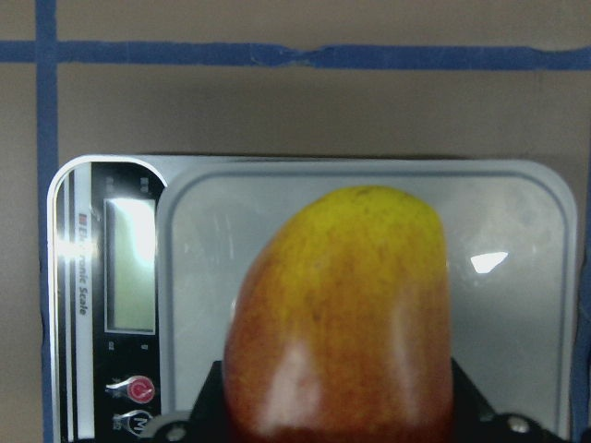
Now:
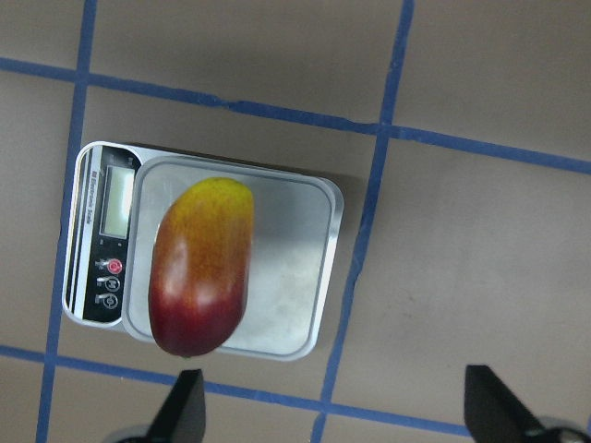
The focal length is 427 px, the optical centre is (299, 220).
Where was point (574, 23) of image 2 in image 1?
out of view
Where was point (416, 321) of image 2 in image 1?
out of view
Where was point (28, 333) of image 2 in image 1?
out of view
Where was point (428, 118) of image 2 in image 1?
out of view
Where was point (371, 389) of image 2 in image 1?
out of view
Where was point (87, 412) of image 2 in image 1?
out of view
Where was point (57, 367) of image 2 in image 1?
out of view
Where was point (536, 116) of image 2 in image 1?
out of view
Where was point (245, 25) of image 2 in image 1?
out of view
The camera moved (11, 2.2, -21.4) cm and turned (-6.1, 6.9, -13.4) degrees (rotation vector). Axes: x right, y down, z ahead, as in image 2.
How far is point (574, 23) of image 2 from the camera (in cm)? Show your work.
In image 1: out of view, so can't triangulate
Depth by eye: about 34.6 cm
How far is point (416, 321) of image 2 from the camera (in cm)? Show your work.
In image 1: out of view, so can't triangulate
Depth by eye: about 38.1 cm
